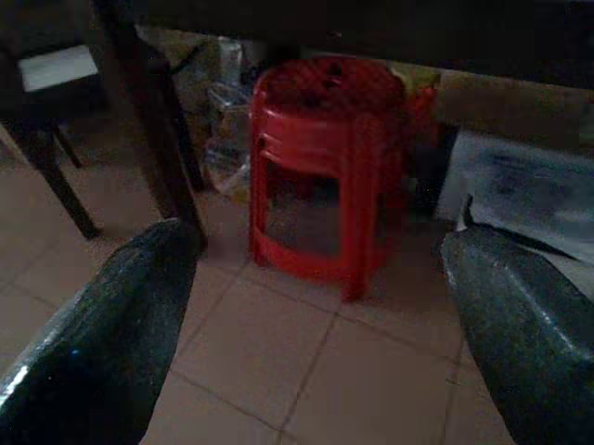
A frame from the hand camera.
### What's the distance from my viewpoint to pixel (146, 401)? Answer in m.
0.072 meters

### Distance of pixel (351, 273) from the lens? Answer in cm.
82.7 centimeters

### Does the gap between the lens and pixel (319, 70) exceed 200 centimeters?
Nope

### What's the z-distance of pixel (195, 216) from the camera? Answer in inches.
38.4 inches

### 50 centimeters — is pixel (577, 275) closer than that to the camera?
Nope

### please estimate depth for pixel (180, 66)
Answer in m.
1.012 meters

